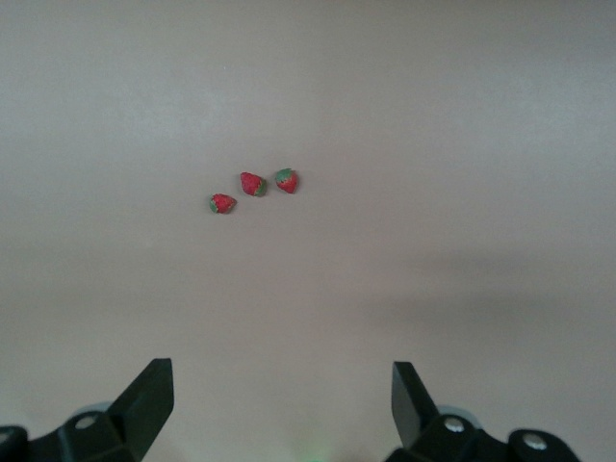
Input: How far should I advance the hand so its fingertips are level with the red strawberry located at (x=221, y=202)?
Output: 42.5 cm
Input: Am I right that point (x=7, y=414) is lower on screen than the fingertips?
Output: yes
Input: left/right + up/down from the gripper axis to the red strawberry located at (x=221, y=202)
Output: left by 12.3 cm; up by 5.8 cm
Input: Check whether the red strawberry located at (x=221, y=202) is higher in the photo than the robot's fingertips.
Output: yes
